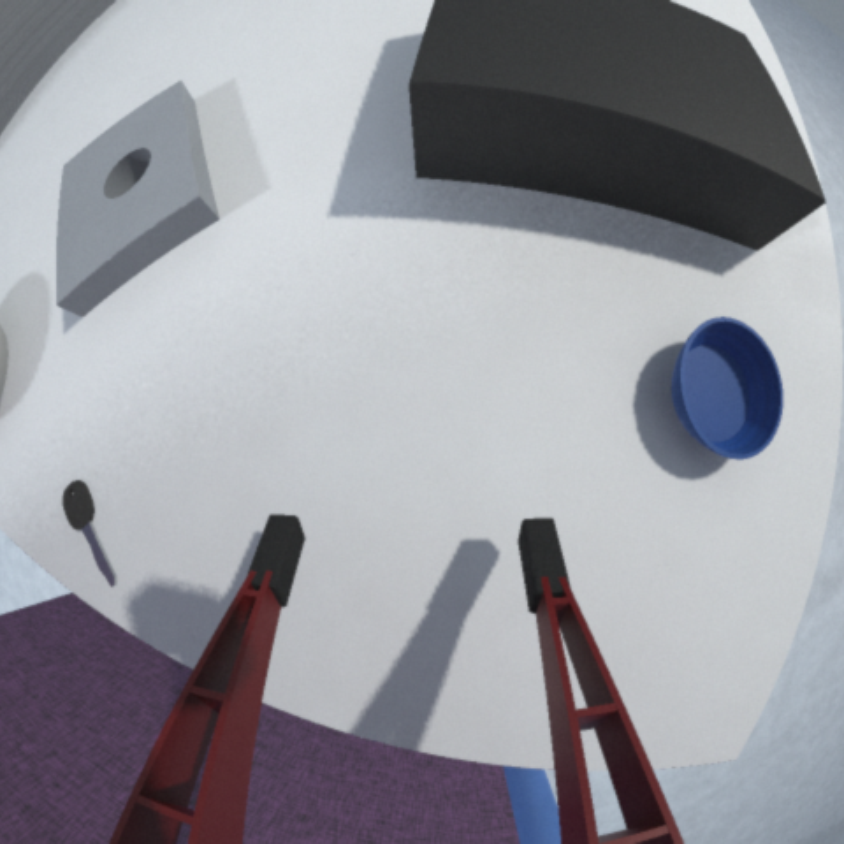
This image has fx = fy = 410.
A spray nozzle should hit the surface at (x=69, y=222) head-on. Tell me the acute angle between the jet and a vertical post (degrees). 0°
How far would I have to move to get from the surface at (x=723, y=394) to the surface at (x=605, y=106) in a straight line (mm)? 122mm
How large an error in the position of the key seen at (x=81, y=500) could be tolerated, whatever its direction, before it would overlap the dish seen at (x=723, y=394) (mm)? 248mm
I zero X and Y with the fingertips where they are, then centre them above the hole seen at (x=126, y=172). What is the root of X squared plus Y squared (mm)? 218mm
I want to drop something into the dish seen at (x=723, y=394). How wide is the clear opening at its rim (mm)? 52mm
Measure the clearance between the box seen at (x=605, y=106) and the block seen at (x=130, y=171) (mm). 92mm
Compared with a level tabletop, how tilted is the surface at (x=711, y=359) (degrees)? 0°
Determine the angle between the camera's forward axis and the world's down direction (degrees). 6°
